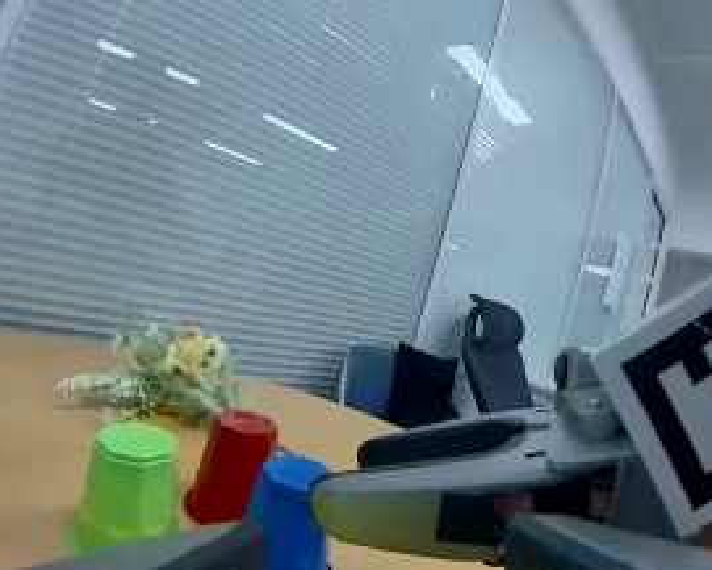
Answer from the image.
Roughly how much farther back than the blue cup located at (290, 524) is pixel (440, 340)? 1000 mm.
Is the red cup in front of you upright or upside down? The red cup is upside down.
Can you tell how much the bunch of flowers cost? No, the photo can't show that.
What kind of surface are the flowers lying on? A light brown tabletop.
